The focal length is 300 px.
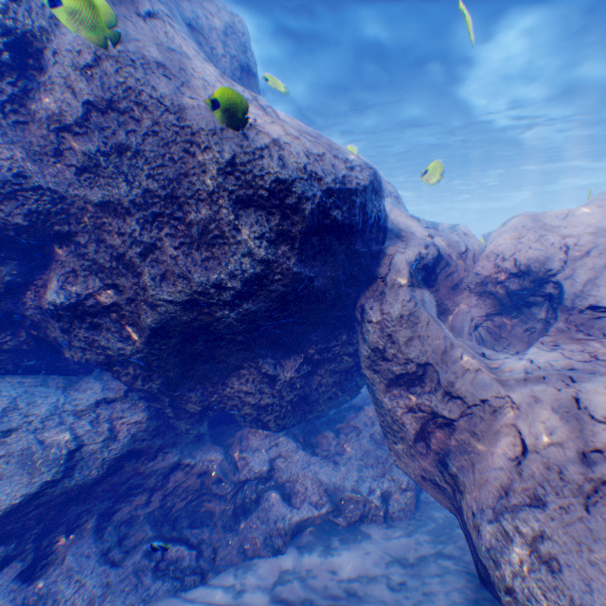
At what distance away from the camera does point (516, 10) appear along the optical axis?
28.9ft

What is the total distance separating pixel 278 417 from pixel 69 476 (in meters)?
3.33

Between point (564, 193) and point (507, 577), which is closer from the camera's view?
point (507, 577)

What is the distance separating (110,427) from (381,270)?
5.27m

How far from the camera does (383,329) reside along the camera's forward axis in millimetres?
4984

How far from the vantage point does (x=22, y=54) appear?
3787 millimetres

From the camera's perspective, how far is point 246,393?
5.42 meters

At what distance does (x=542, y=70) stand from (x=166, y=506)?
1825 centimetres

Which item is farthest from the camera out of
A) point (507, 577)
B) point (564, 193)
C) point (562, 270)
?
point (564, 193)

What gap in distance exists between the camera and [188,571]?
491 cm

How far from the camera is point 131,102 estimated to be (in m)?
3.64

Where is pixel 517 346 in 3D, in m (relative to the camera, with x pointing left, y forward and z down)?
(-4.13, 5.84, 0.83)

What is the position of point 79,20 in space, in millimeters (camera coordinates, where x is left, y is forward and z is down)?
(2133, 2887, -2693)

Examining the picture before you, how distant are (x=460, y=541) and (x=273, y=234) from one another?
5.59 metres

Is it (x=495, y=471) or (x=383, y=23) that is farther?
(x=383, y=23)

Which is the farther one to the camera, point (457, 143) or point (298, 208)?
point (457, 143)

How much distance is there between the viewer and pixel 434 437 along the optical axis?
4.70 meters

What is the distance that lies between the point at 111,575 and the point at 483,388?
6222mm

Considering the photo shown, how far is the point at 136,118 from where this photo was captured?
12.0ft

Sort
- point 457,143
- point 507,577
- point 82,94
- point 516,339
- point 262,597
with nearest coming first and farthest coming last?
point 507,577
point 82,94
point 262,597
point 516,339
point 457,143

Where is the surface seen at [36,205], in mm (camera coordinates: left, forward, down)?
(3411, 3877, -1242)

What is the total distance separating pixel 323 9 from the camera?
29.4 ft

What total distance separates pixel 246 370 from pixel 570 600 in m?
4.70
